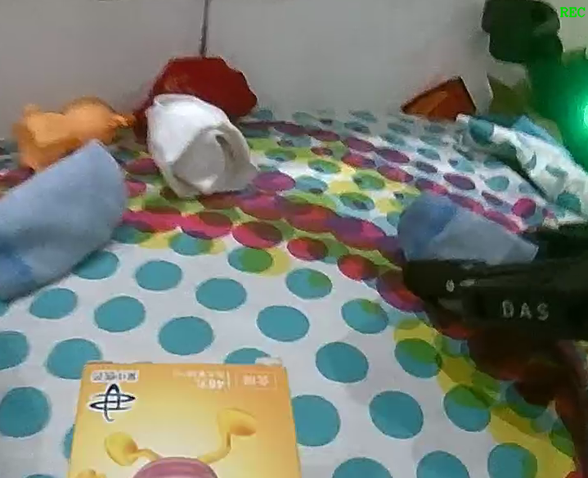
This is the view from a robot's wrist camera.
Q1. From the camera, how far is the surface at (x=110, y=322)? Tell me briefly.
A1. About 216 mm from the camera.

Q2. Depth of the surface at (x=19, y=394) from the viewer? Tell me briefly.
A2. Roughly 175 mm.

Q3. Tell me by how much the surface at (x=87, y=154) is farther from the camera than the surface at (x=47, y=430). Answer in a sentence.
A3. That's about 88 mm.

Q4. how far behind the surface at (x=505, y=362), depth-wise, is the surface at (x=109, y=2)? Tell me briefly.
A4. 119 mm farther.

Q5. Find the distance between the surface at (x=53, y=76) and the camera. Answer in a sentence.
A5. That's 368 mm.

